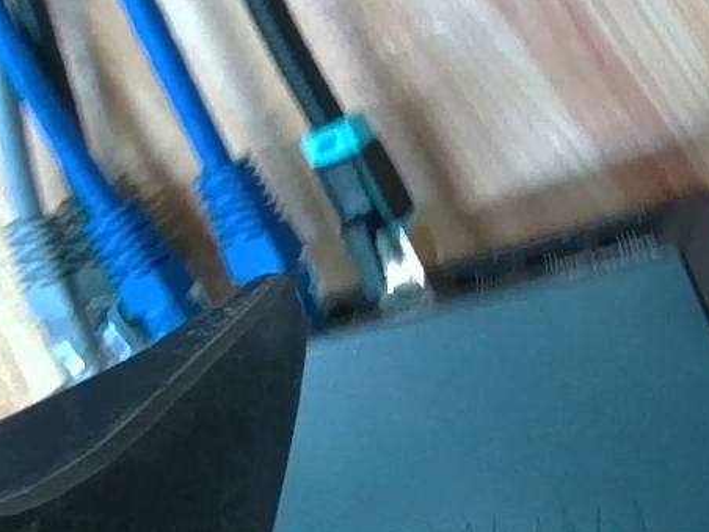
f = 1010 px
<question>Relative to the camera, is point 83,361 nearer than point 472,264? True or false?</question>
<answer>False.</answer>
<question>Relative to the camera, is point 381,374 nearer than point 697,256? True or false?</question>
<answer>False.</answer>
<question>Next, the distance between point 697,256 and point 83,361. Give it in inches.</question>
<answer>5.6 in or so.</answer>
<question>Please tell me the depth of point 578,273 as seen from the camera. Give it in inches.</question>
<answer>The camera is 6.2 in from point 578,273.</answer>
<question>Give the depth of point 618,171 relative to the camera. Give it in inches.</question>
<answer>Point 618,171 sits about 6.8 in away.</answer>
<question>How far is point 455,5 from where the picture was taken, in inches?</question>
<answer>That's 6.8 in.</answer>
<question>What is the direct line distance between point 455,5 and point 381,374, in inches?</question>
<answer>Estimated: 2.6 in.</answer>
